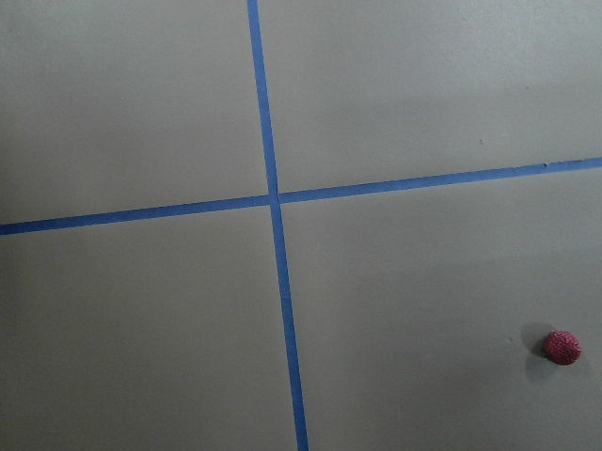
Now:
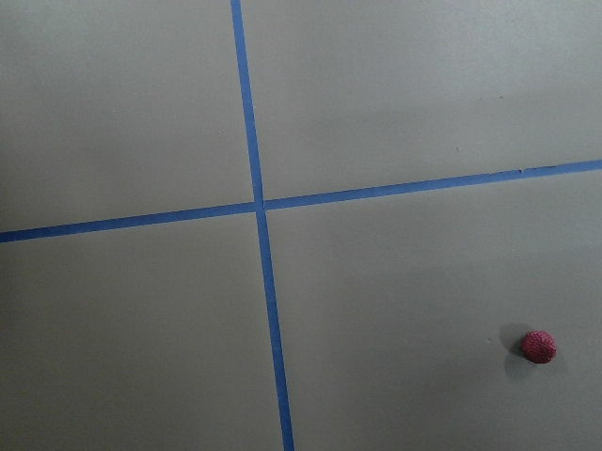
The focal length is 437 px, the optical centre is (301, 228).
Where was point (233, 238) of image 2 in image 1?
[247, 232]
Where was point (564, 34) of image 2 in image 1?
[594, 22]
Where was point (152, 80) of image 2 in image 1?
[162, 66]
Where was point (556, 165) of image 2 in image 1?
[583, 160]
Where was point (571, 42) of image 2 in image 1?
[600, 31]
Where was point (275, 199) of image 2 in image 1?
[290, 192]
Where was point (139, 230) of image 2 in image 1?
[149, 223]
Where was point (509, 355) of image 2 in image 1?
[530, 356]
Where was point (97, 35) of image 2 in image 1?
[104, 17]
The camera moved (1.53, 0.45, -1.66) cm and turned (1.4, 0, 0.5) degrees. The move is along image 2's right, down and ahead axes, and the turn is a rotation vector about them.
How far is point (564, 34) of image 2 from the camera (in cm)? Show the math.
Match in image 1: (594, 22)
Lens distortion: small
Corrected for the turn = (594, 22) rotated by (-1.4, 0, -0.5) degrees = (589, 32)
Shift in x = 589 − 564 = 25 px
Pixels from centre = 589 − 301 = 288 px
Depth = (focal length × move right − pixels from centre × move ahead) ÷ shift = (437 × 1.53 − 288 × (-1.66)) ÷ 25 = (668.61 − (-478.08)) ÷ 25 = 1146.69 ÷ 25 = 45.9 cm
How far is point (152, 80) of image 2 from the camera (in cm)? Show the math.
Match in image 1: (162, 66)
Lens distortion: small
Corrected for the turn = (162, 66) rotated by (-1.4, 0, -0.5) degrees = (162, 79)
Shift in x = 162 − 152 = 10 px
Pixels from centre = 162 − 301 = -139 px
Depth = (focal length × move right − pixels from centre × move ahead) ÷ shift = (437 × 1.53 − (-139) × (-1.66)) ÷ 10 = (668.61 − 230.74) ÷ 10 = 437.87 ÷ 10 = 43.8 cm
